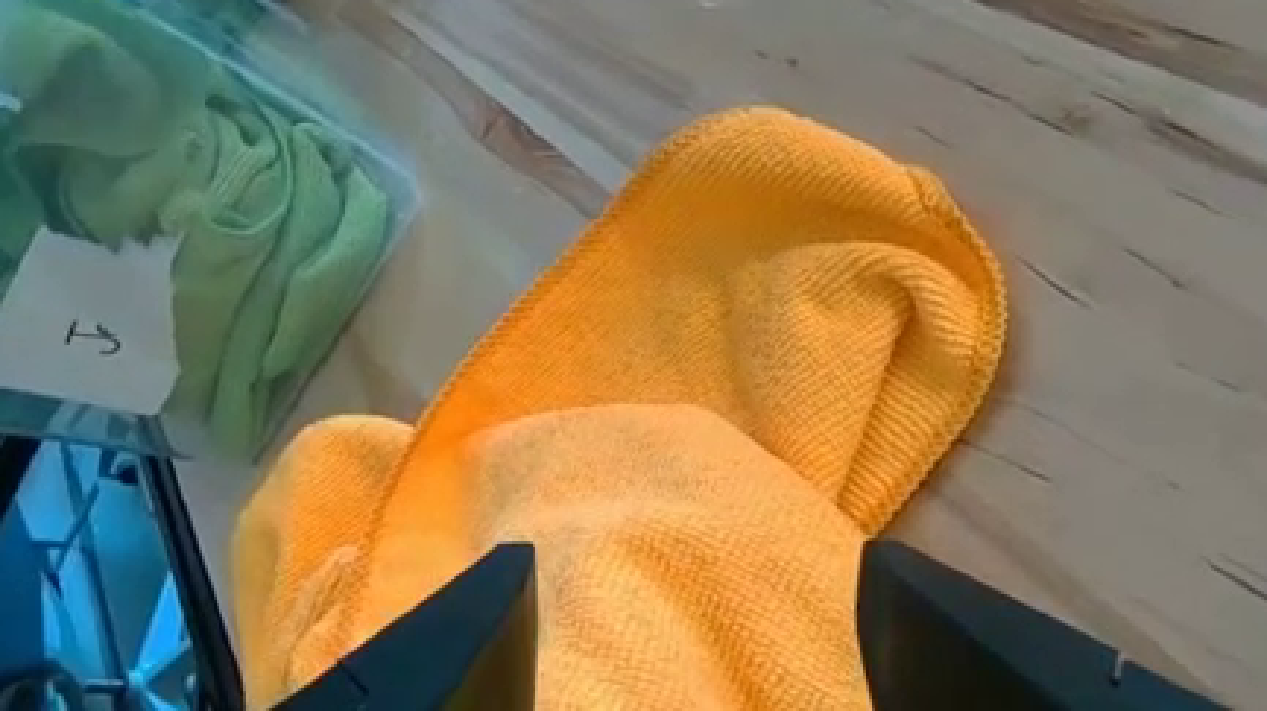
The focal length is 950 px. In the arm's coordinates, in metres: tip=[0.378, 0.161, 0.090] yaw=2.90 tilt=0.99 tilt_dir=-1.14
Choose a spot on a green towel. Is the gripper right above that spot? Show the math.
Green towel: at (144, 150)
Where the gripper would land: (1039, 653)
Error right in the image: about -0.220 m
Error up in the image: about 0.167 m
Image right, in the arm's axes = (cos(yaw), sin(yaw)) = (cos(2.90), sin(2.90)) = (-0.971, 0.239)
Image up, in the arm's axes = (-sin(yaw), cos(yaw)) = (-0.239, -0.971)
Move = error right * image right + error up * image up = -0.220 * (-0.971, 0.239) + 0.167 * (-0.239, -0.971) = (0.174, -0.215) m
New position = tip + move = (0.378, 0.161) + (0.174, -0.215) = (0.552, -0.054) m
Length of the move = sqrt(0.174^2 + (-0.215)^2) = 0.277 m
Lined up (within 0.02 m)? 0.277 >= 0.02, so no
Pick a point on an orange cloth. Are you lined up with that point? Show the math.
Orange cloth: at (709, 402)
Where the gripper would land: (1039, 653)
Error right in the image: about -0.067 m
Error up in the image: about 0.065 m
Image right, in the arm's axes = (cos(yaw), sin(yaw)) = (cos(2.90), sin(2.90)) = (-0.971, 0.239)
Image up, in the arm's axes = (-sin(yaw), cos(yaw)) = (-0.239, -0.971)
Move = error right * image right + error up * image up = -0.067 * (-0.971, 0.239) + 0.065 * (-0.239, -0.971) = (0.050, -0.079) m
New position = tip + move = (0.378, 0.161) + (0.050, -0.079) = (0.428, 0.082) m
Length of the move = sqrt(0.050^2 + (-0.079)^2) = 0.093 m
Lined up (within 0.02 m)? 0.093 >= 0.02, so no
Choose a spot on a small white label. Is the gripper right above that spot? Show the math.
Small white label: at (80, 335)
Where the gripper would land: (1039, 653)
Error right in the image: about -0.265 m
Error up in the image: about 0.117 m
Image right, in the arm's axes = (cos(yaw), sin(yaw)) = (cos(2.90), sin(2.90)) = (-0.971, 0.239)
Image up, in the arm's axes = (-sin(yaw), cos(yaw)) = (-0.239, -0.971)
Move = error right * image right + error up * image up = -0.265 * (-0.971, 0.239) + 0.117 * (-0.239, -0.971) = (0.229, -0.177) m
New position = tip + move = (0.378, 0.161) + (0.229, -0.177) = (0.607, -0.016) m
Length of the move = sqrt(0.229^2 + (-0.177)^2) = 0.289 m
Lined up (within 0.02 m)? 0.289 >= 0.02, so no
